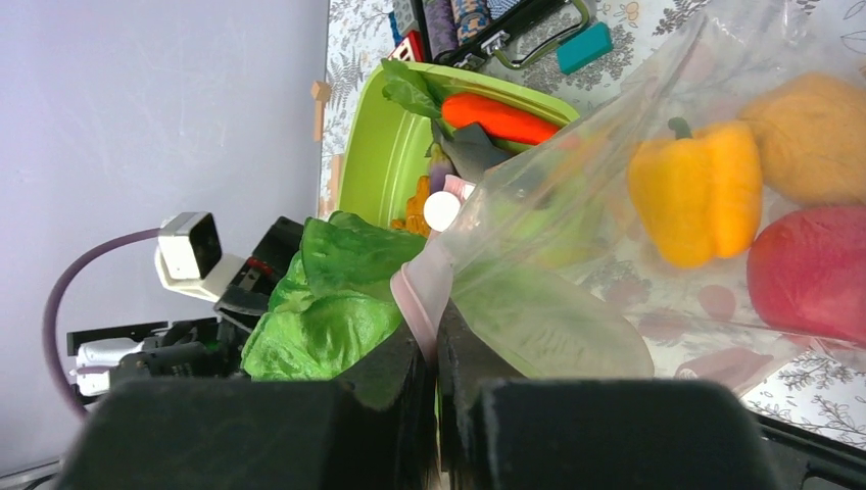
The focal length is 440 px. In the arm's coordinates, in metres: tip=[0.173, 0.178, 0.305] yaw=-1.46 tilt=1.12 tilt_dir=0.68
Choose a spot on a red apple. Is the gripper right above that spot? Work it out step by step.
Red apple: at (807, 254)
Going straight down, the gripper lands at: (694, 270)
Error right in the image ≈ 0.063 m
Error up in the image ≈ 0.012 m
Image right, in the arm's axes = (cos(yaw), sin(yaw)) = (cos(-1.46), sin(-1.46)) = (0.111, -0.994)
Image up, in the arm's axes = (-sin(yaw), cos(yaw)) = (0.994, 0.111)
Move = error right * image right + error up * image up = 0.063 * (0.111, -0.994) + 0.012 * (0.994, 0.111) = (0.019, -0.061) m
Goal = tip + move = (0.173, 0.178) + (0.019, -0.061) = (0.192, 0.117) m
Length of the move = sqrt(0.019^2 + (-0.061)^2) = 0.064 m
Lined up (within 0.02 m)? 0.064 >= 0.02, so no
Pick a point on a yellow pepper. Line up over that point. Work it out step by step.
Yellow pepper: at (695, 170)
Going straight down, the gripper lands at: (694, 270)
Error right in the image ≈ 0.010 m
Error up in the image ≈ 0.066 m
Image right, in the arm's axes = (cos(yaw), sin(yaw)) = (cos(-1.46), sin(-1.46)) = (0.111, -0.994)
Image up, in the arm's axes = (-sin(yaw), cos(yaw)) = (0.994, 0.111)
Move = error right * image right + error up * image up = 0.010 * (0.111, -0.994) + 0.066 * (0.994, 0.111) = (0.067, -0.003) m
Goal = tip + move = (0.173, 0.178) + (0.067, -0.003) = (0.240, 0.175) m
Length of the move = sqrt(0.067^2 + (-0.003)^2) = 0.067 m
Lined up before moving (within 0.02 m)? 0.067 >= 0.02, so no
